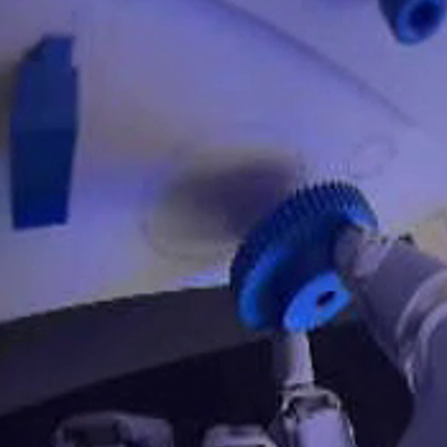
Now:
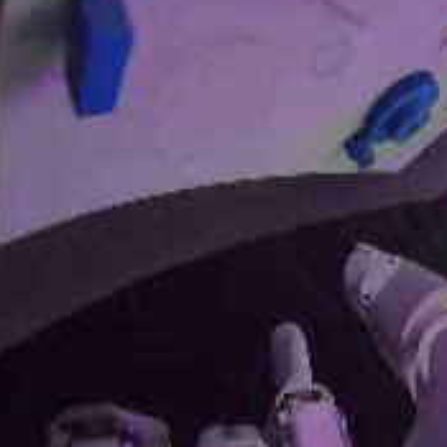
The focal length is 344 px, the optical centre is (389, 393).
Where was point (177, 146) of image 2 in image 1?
[181, 249]
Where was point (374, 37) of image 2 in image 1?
[421, 137]
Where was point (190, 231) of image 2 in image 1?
[209, 328]
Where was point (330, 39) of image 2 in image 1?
[367, 137]
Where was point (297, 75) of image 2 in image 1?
[327, 177]
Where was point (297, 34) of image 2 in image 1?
[325, 128]
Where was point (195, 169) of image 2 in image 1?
[206, 273]
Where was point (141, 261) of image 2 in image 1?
[153, 353]
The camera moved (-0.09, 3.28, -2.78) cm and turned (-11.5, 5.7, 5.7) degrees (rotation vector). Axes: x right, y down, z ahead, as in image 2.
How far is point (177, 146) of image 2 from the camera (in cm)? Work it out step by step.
Same point in image 1: (181, 249)
Lens distortion: too large to triangulate
Estimated depth ≈ 12.7 cm
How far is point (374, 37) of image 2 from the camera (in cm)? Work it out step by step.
Same point in image 1: (421, 137)
Lens distortion: too large to triangulate
Estimated depth ≈ 14.5 cm
